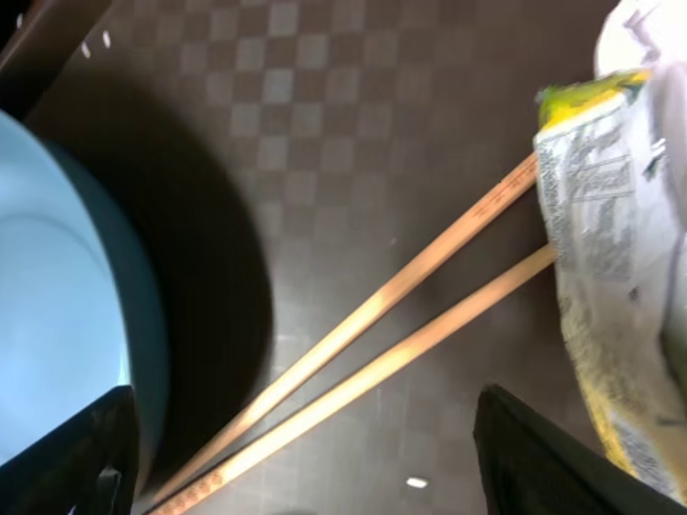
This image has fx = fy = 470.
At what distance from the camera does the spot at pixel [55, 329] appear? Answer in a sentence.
The spot at pixel [55, 329] appears at a camera distance of 19.9 cm.
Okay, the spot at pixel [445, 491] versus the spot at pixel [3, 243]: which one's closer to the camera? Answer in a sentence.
Of the two, the spot at pixel [445, 491] and the spot at pixel [3, 243], the one nearest the camera is the spot at pixel [445, 491].
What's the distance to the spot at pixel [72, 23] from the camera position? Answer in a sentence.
The camera sees the spot at pixel [72, 23] at a depth of 19.2 cm.
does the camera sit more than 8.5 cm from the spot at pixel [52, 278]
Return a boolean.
true
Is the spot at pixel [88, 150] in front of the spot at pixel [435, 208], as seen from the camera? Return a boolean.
false
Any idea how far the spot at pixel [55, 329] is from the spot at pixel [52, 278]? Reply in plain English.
Straight-line distance, the spot at pixel [55, 329] to the spot at pixel [52, 278]: 2.3 cm.
